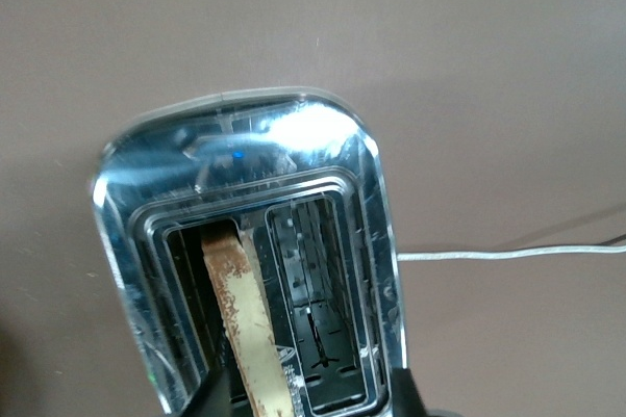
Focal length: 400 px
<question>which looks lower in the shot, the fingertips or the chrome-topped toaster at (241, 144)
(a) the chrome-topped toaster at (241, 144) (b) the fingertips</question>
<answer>b</answer>
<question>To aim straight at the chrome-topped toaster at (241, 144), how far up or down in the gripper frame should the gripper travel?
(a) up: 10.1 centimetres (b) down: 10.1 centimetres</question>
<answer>a</answer>
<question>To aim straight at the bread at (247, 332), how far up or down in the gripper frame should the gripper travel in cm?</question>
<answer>Up: 0.5 centimetres</answer>
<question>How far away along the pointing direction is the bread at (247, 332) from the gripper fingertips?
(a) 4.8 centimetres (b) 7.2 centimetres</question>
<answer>a</answer>
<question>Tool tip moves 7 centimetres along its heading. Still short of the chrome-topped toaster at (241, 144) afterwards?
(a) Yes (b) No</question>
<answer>b</answer>
